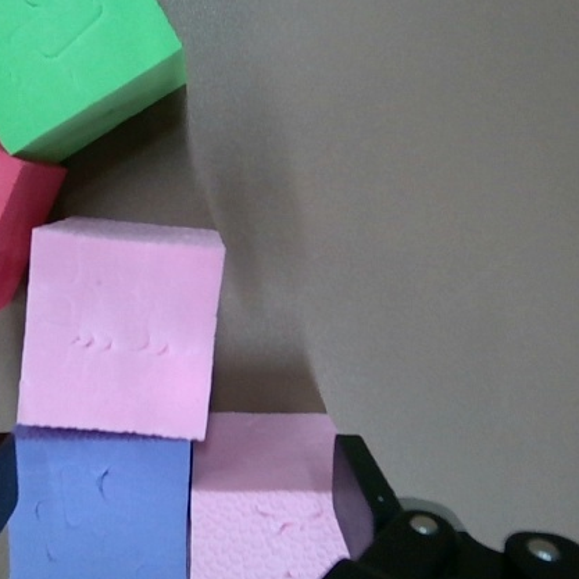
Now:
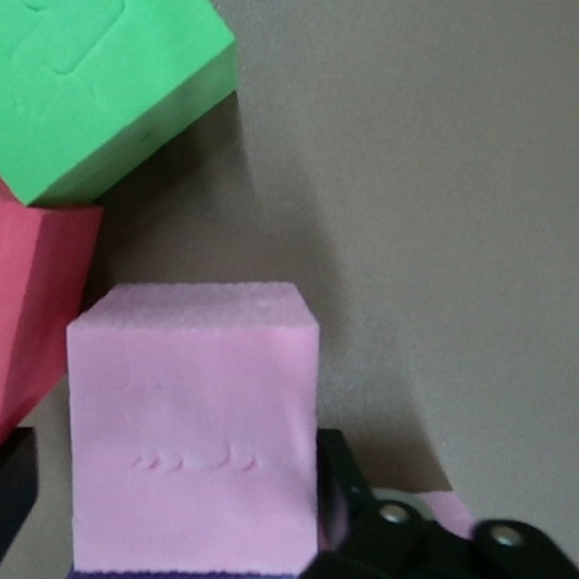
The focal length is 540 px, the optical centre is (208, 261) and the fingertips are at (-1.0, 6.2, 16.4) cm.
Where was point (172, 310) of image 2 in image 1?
[116, 232]
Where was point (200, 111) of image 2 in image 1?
[154, 100]
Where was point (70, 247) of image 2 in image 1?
[37, 195]
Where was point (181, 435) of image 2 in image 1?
[112, 322]
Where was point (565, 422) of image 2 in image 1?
[418, 364]
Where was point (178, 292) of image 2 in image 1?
[123, 225]
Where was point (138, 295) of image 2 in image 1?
[90, 222]
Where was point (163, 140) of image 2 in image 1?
[121, 120]
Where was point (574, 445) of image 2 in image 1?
[423, 382]
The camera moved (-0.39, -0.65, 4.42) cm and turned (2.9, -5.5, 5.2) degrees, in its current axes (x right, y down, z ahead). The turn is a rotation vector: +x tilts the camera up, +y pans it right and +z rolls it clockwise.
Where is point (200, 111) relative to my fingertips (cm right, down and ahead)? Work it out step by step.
In image 1: (154, 100)
Lens distortion: small, but there's too little parallax to triangulate reliably
Depth by eye ≈ 16.9 cm
Right of the camera = (x - centre x) · depth / focal length = (200 - 208) · 16.9 / 540 = -0.3 cm
Down from the camera = (y - centre y) · depth / focal length = (111 - 261) · 16.9 / 540 = -4.7 cm
Offset = (right, down, depth) - fingertips = (-0.3, -4.7, 16.9) - (-1.0, 6.2, 16.4) = (0.7, -10.9, 0.5) cm
Between the fingers? no
